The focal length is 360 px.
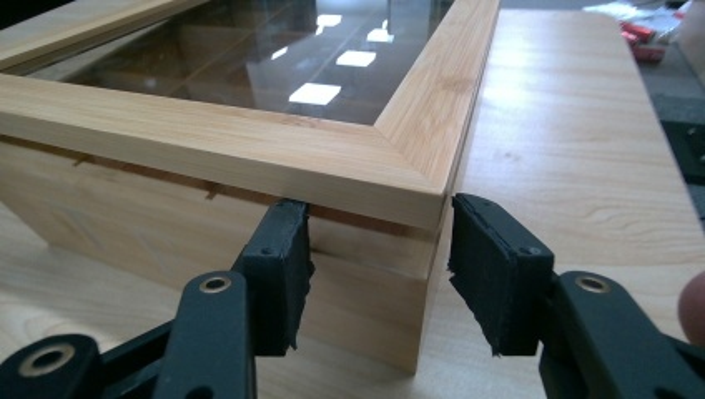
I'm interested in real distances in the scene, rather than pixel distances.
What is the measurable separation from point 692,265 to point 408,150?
0.597 ft

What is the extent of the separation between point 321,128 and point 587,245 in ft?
0.548

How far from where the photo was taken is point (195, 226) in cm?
13.8

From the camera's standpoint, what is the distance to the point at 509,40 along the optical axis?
365mm

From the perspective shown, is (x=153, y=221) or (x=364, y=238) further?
(x=153, y=221)

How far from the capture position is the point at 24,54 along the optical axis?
0.187 m

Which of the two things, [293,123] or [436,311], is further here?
[436,311]

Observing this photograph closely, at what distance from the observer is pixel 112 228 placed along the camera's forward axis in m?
0.174

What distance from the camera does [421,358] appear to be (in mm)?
157

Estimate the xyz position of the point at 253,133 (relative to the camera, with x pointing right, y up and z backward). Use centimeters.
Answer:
(-2.6, 1.7, -9.5)

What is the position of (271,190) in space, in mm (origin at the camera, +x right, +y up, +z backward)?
(-20, 2, -91)

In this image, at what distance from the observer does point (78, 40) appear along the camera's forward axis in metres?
0.212

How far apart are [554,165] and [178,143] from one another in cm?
22.4

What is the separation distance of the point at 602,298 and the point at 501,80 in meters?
0.289

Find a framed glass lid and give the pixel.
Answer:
(275, 50)

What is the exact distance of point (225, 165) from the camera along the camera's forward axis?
3.57 inches

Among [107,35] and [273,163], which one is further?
[107,35]

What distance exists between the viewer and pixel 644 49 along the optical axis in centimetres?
158.7
